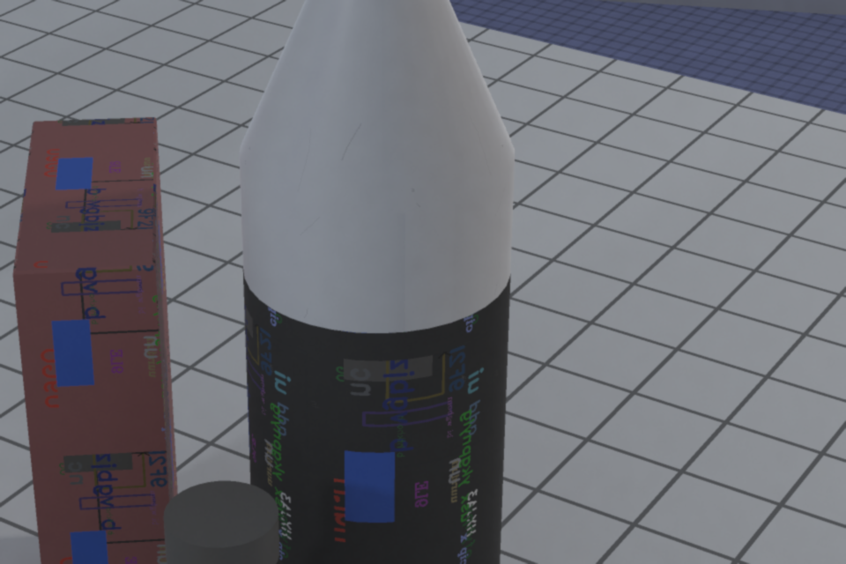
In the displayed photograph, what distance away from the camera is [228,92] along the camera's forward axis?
1057 millimetres

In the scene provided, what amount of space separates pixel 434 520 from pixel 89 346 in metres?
0.11

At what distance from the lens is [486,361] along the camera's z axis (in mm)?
574

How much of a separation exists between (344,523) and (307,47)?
13.8 cm

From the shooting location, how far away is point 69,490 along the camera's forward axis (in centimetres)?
59.5

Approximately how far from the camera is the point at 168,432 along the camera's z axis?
2.065ft

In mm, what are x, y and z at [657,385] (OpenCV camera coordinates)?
(93, 41, 813)

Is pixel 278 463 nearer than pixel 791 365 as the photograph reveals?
Yes

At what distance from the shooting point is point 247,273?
572mm

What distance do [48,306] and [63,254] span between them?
0.01 metres

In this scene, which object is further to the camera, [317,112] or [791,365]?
[791,365]

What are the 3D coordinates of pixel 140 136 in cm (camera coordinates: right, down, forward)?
(-8.7, -4.5, 63.5)

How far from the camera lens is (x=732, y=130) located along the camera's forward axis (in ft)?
3.35

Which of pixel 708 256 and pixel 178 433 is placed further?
pixel 708 256

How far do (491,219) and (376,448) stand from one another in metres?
0.07

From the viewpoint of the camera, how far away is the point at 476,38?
1.12 meters

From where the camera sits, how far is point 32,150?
626 mm

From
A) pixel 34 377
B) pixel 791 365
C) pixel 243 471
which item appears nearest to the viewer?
pixel 34 377

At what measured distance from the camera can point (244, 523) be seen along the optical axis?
1.753ft

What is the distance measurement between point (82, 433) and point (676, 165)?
0.47 meters

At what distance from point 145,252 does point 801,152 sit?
509mm

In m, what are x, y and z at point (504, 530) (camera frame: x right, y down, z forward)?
(0.029, 0.088, 0.727)

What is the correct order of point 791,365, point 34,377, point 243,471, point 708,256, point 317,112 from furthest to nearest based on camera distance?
point 708,256 > point 791,365 > point 243,471 > point 34,377 > point 317,112
